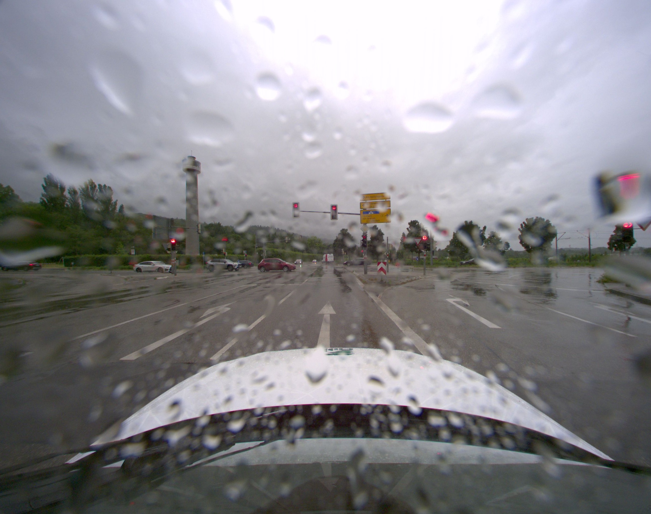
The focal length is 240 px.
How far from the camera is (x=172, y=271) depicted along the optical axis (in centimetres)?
2652

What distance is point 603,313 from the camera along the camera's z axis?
22.3ft

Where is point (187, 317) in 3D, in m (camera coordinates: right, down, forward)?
(-3.65, 1.57, 6.22)

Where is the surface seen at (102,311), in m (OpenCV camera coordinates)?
(-6.84, 1.66, 7.31)

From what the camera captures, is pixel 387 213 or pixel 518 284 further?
pixel 387 213

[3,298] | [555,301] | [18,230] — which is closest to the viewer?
[555,301]

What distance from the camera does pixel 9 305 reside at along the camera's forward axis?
9246mm

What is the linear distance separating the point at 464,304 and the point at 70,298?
16.0 meters

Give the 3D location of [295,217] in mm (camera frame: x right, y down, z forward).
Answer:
(-3036, -3332, 21383)

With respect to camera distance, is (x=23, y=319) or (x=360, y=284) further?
(x=360, y=284)

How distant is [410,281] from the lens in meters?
13.6

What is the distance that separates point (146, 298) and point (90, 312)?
2830 mm

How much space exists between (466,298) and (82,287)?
2064cm

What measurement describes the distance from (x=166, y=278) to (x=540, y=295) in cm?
2396

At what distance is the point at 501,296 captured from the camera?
367 inches

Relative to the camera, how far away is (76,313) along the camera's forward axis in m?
7.25

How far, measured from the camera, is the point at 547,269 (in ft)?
82.2

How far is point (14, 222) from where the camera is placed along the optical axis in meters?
54.9

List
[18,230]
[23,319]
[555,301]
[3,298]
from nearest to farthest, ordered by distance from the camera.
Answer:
[23,319], [555,301], [3,298], [18,230]

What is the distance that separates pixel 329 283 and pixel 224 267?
2225 cm

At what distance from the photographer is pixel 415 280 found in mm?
15695

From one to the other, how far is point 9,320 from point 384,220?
20072 millimetres

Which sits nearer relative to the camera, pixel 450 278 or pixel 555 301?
pixel 555 301
